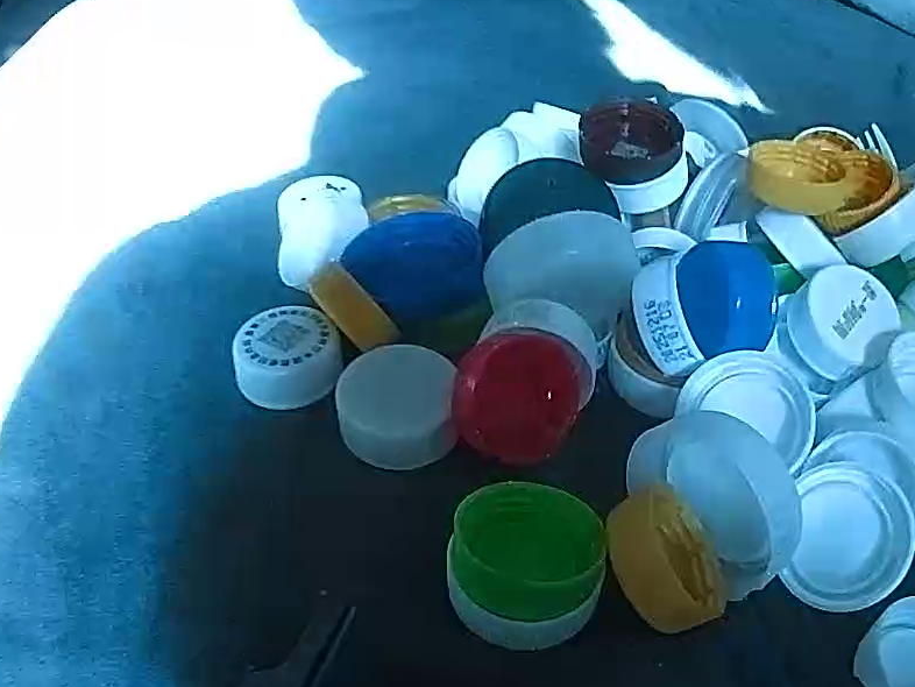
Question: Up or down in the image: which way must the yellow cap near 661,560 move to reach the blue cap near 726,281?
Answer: up

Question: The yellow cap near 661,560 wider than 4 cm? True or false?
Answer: false

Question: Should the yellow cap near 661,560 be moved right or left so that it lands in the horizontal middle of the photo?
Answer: left

